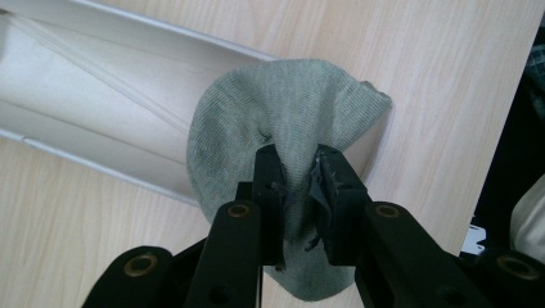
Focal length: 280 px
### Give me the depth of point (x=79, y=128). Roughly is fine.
291 millimetres

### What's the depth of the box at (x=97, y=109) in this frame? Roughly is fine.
283 millimetres

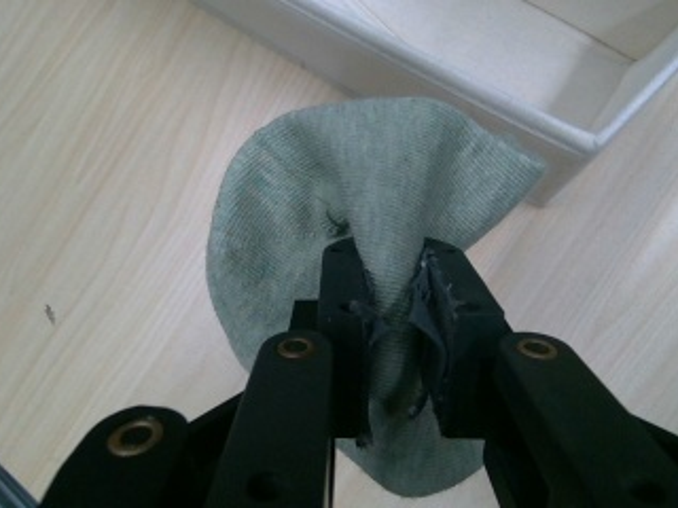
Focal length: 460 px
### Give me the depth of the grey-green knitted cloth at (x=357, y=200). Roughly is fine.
101 millimetres

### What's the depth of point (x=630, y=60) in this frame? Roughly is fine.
266 millimetres

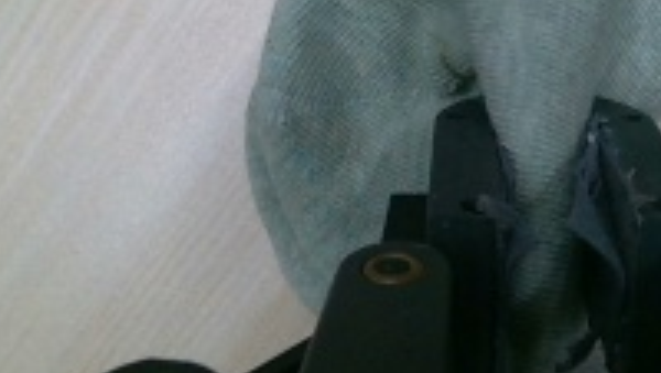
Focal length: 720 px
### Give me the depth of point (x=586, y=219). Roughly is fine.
88 millimetres

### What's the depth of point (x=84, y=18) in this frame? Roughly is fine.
173 millimetres

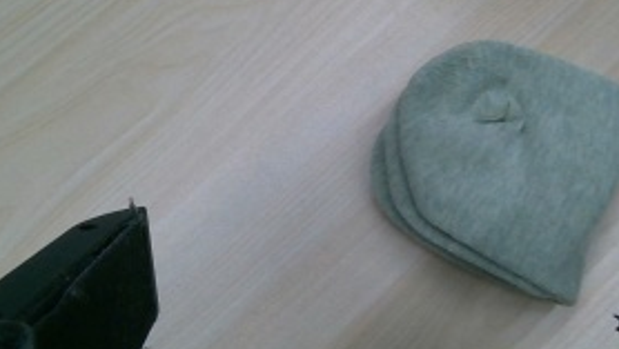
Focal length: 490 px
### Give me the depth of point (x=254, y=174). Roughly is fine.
199 millimetres

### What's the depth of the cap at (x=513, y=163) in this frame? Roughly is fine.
161 millimetres

